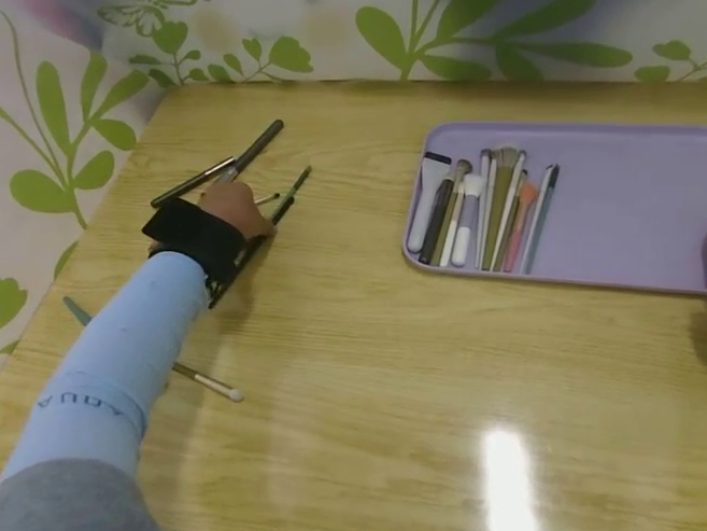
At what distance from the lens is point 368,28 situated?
23.07 inches

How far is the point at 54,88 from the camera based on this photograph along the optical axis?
55.4 cm

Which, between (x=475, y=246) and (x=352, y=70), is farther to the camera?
(x=352, y=70)

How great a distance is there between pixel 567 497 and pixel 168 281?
1.089ft

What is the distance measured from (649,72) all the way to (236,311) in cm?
50.1

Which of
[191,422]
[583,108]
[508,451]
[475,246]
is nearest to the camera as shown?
[508,451]

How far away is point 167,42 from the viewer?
26.66 inches

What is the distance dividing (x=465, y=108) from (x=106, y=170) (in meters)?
0.441

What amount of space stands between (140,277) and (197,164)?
12.66 inches

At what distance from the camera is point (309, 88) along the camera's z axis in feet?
2.365

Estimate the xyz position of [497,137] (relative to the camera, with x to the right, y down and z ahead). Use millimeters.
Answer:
(159, -158, 604)

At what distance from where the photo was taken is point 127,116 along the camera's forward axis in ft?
2.231

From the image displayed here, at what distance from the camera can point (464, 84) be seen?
0.675 metres

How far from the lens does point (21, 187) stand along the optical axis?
1.709 ft

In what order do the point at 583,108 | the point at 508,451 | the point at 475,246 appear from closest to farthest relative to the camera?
the point at 508,451
the point at 475,246
the point at 583,108

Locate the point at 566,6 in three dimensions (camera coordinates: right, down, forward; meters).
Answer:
(0.195, -0.265, 0.505)

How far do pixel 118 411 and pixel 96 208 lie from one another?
406 millimetres

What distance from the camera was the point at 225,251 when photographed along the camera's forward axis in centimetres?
45.1

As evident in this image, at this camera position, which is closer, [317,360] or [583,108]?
[317,360]

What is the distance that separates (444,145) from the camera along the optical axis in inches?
23.70

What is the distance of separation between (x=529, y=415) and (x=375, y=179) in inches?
12.58

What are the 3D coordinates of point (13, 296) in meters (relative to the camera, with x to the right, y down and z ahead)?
(-0.336, 0.034, 0.528)

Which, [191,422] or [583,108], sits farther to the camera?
[583,108]
